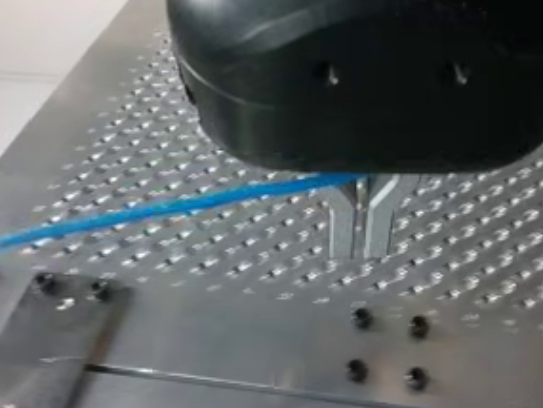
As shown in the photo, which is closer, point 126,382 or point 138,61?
point 126,382

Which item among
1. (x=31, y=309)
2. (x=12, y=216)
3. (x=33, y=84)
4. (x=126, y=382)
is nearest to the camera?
(x=126, y=382)

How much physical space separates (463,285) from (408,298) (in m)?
0.034

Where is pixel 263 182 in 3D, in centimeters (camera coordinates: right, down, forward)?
(-0.5, -1.5, 38.6)

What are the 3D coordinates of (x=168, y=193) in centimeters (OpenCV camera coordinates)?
(-6.6, -0.7, 38.0)

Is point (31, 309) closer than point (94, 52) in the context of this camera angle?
Yes

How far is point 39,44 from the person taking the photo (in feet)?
5.559

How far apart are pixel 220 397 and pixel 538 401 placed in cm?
15.2

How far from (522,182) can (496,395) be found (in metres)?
0.162

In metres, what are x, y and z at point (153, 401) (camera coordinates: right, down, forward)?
(-0.055, 0.093, 0.278)

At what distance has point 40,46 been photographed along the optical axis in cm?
169.7

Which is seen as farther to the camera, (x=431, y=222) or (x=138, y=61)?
(x=138, y=61)

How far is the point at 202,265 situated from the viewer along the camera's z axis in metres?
0.339

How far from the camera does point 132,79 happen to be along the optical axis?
0.479 m

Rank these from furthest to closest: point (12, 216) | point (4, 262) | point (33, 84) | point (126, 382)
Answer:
1. point (33, 84)
2. point (12, 216)
3. point (4, 262)
4. point (126, 382)

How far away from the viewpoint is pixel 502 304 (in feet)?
1.014

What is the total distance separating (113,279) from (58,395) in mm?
69

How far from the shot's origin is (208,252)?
34.4 centimetres

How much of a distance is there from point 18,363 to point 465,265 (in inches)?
9.50

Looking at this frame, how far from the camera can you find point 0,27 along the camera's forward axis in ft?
5.498

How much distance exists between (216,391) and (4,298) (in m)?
0.131

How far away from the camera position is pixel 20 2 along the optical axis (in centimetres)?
160.7

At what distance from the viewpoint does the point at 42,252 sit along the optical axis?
13.72 inches
